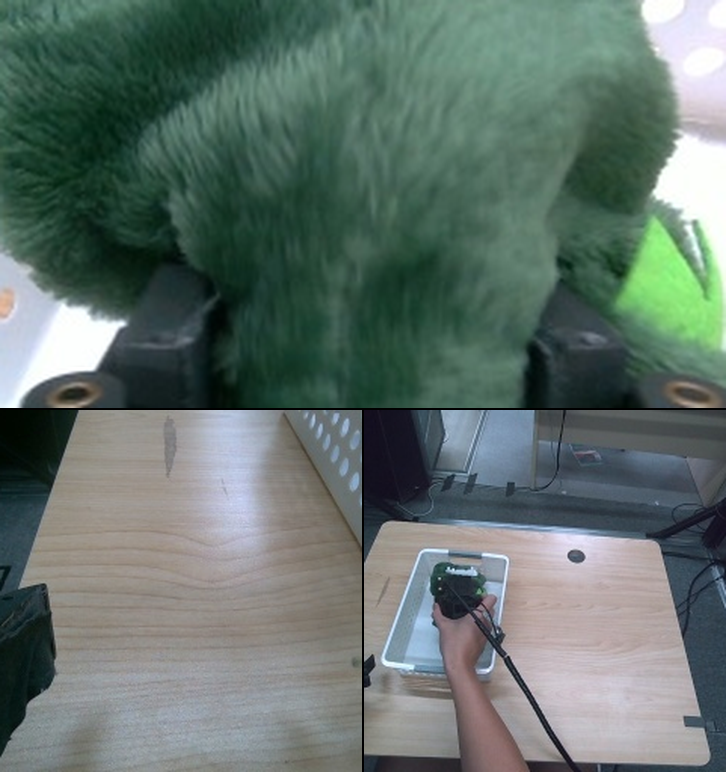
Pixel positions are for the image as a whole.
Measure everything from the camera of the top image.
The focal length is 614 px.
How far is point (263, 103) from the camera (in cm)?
7.3
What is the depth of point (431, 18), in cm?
7.1
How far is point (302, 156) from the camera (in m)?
0.071
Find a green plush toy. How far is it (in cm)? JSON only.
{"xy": [361, 204], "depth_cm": 7.0}
